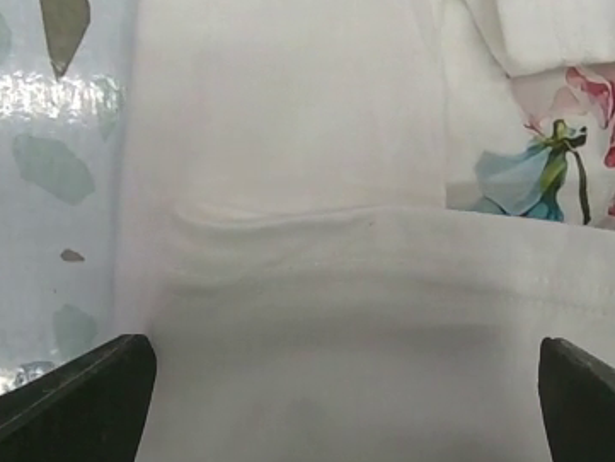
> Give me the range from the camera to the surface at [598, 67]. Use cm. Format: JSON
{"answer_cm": 18.0}
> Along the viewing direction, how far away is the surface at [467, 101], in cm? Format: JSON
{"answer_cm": 17.7}
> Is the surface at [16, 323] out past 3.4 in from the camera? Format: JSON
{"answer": true}
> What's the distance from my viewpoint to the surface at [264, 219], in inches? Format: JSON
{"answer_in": 6.3}
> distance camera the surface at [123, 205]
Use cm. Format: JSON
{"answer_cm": 16.2}
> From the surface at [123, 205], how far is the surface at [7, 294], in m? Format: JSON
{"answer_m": 0.037}
